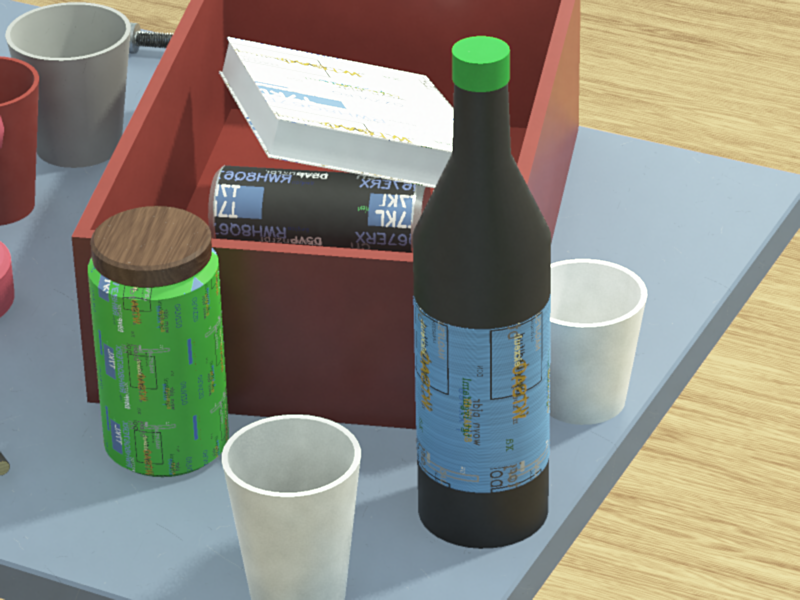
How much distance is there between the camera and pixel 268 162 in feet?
6.61

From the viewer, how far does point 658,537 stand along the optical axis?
9.429 feet

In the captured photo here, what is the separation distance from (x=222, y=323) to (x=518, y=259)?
24.9 centimetres

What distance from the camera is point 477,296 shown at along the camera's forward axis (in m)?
1.55

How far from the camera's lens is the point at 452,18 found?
79.12 inches

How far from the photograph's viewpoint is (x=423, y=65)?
6.673ft

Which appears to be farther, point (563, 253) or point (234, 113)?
point (234, 113)

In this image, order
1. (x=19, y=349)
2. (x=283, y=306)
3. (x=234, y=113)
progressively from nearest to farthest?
(x=283, y=306) → (x=19, y=349) → (x=234, y=113)

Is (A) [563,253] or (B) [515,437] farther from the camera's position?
(A) [563,253]

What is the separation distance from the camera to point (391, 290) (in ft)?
5.56

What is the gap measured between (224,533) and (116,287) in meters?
0.16

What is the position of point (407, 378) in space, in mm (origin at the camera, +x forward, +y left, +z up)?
(1726, -4, -47)

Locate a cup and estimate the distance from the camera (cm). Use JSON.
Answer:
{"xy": [592, 338], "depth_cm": 170.0}

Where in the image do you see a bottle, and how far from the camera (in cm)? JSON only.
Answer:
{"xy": [482, 325], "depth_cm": 156.2}

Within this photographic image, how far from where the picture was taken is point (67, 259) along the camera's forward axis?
1.92 metres

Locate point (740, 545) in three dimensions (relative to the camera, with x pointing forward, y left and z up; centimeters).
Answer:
(286.0, -33.8, -24.4)

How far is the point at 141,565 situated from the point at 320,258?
208 mm

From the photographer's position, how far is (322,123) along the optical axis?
5.764 ft

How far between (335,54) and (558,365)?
410 mm
